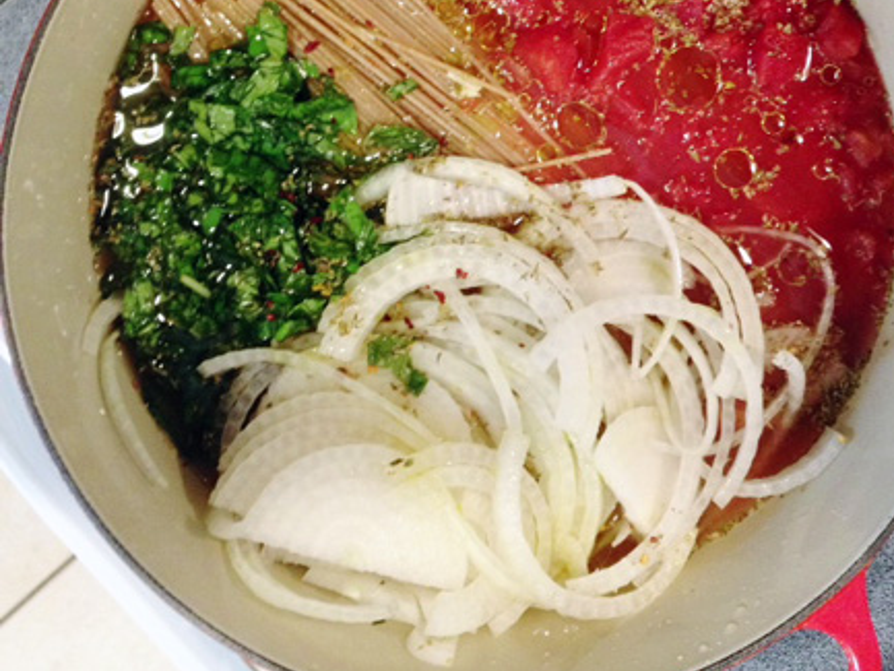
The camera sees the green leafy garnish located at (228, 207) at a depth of 38.3 cm.
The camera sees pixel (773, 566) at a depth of 38.1 cm.
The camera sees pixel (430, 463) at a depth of 36.6 cm.
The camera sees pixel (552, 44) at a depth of 38.8 cm.
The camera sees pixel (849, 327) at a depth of 39.9 cm.
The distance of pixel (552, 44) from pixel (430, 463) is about 11.0 cm.
